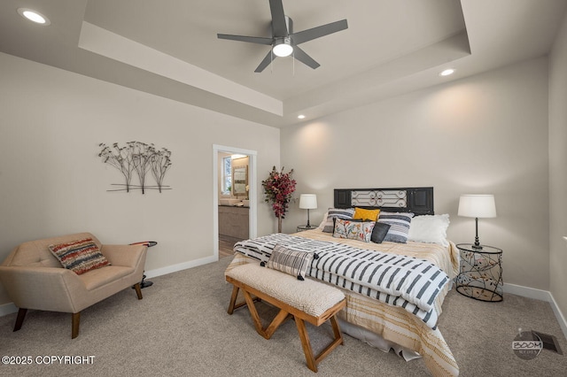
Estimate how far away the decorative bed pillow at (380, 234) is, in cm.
297.3
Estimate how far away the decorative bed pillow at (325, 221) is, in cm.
384.5
